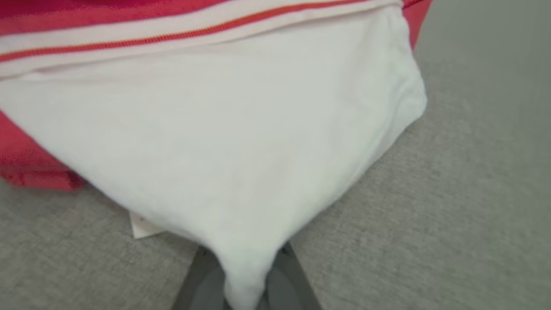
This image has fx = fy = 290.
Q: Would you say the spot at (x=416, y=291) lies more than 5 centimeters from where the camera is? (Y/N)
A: Y
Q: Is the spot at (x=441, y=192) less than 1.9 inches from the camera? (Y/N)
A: N
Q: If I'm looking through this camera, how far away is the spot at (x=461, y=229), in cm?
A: I'd say 10.7 centimeters.
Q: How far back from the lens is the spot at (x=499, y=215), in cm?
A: Roughly 11.5 centimeters.
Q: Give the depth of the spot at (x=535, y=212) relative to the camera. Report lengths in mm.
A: I'd estimate 120 millimeters.
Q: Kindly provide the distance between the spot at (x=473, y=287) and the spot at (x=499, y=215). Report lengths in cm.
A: My estimate is 3.7 centimeters.
